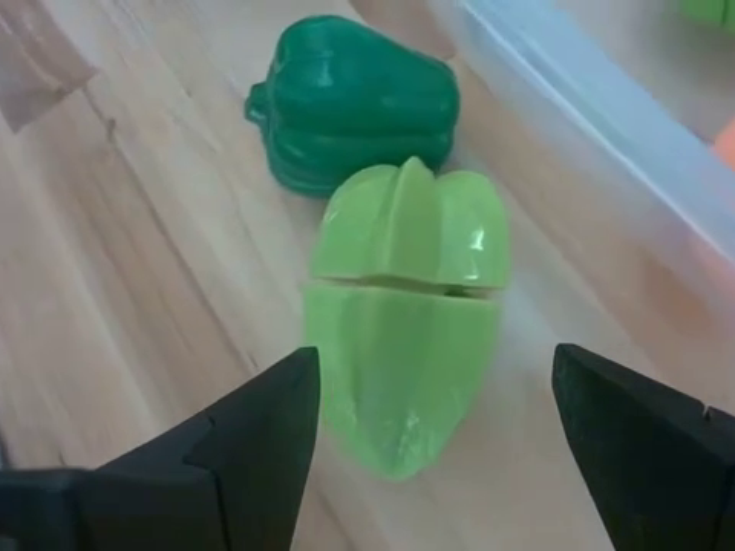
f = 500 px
Camera-to-spot at pixel [300, 259] range (cm)? Roughly is fine. 16
Please report how much more distance separates the camera from the spot at pixel [434, 499] than from the spot at pixel [369, 436]. Answer in cm. Roughly is fine. 2
What is the distance between the camera and the spot at pixel [371, 325] (cm)? Roughly is fine. 11
